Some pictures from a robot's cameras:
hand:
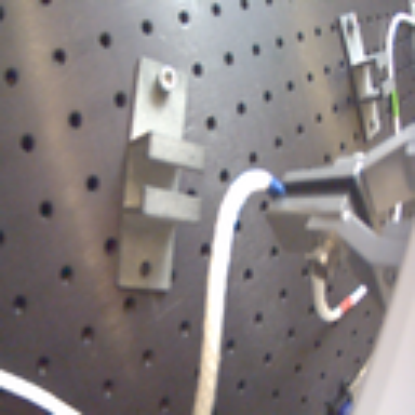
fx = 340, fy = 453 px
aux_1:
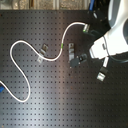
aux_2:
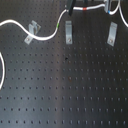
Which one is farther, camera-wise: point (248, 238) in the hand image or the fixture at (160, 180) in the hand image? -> Point (248, 238) in the hand image.
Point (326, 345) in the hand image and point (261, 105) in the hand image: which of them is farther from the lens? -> Point (326, 345) in the hand image.
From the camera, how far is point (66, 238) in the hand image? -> About 14.7 centimetres.
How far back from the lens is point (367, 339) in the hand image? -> About 29.3 centimetres.
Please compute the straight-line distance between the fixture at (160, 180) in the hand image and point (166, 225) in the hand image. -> About 1.8 centimetres.
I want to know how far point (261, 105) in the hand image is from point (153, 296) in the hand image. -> About 11.2 centimetres.
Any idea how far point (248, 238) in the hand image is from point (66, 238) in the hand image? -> About 10.7 centimetres.
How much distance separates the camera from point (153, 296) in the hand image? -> About 17.2 centimetres.
